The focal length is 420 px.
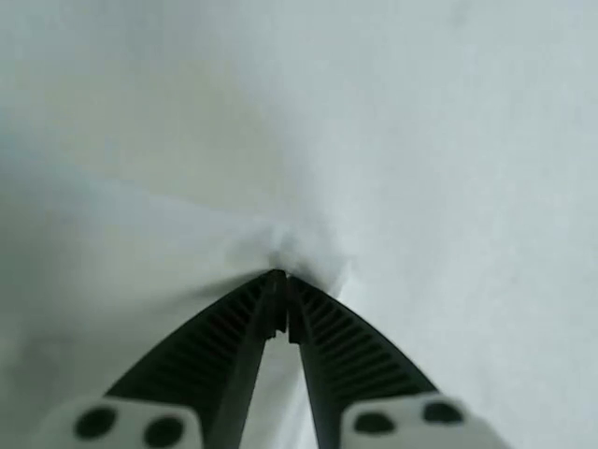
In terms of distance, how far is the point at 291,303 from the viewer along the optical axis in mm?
120

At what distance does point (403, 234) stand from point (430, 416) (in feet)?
0.199

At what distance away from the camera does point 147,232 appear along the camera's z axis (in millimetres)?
132

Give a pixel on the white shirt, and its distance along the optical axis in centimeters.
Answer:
(188,243), 13.2 centimeters

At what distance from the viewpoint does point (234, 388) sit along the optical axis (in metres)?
0.092

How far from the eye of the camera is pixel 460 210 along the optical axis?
4.94 inches

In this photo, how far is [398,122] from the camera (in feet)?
0.399

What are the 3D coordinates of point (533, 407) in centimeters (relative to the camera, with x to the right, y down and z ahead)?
(7.6, 6.0, 13.6)

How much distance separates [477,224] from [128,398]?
102 millimetres

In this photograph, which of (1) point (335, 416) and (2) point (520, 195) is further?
(2) point (520, 195)

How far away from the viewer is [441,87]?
4.71 inches

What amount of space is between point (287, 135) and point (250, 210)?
0.082 feet

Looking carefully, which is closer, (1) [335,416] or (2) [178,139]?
(1) [335,416]

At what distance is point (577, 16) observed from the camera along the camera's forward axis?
11.5 centimetres

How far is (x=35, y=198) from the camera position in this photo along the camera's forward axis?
0.435 ft

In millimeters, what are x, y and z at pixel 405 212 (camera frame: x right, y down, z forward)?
(33, -2, 126)

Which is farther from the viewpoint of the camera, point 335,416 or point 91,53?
point 91,53

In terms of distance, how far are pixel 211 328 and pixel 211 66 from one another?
0.242 ft
